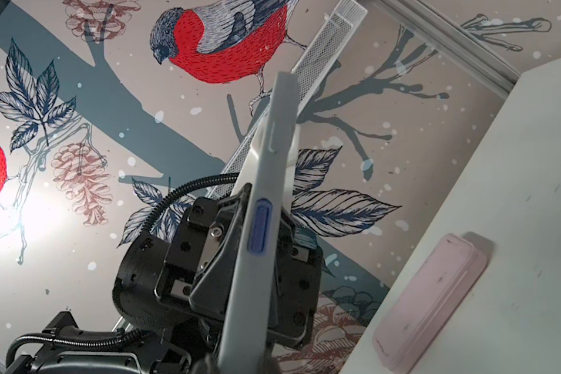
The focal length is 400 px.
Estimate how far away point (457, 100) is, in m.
0.82
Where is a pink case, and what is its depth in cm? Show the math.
Pixel: (435, 290)
Edges: (383, 363), (470, 243)
Span in pixels = √((470 − 383)² + (363 − 243)²) = 148 px
Physical span ≈ 20.0 cm
Distance from the camera = focal length × physical span / span in pixels = 400 × 20.0 / 148 = 54.1 cm
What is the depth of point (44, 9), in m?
0.84
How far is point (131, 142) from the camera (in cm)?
82.2
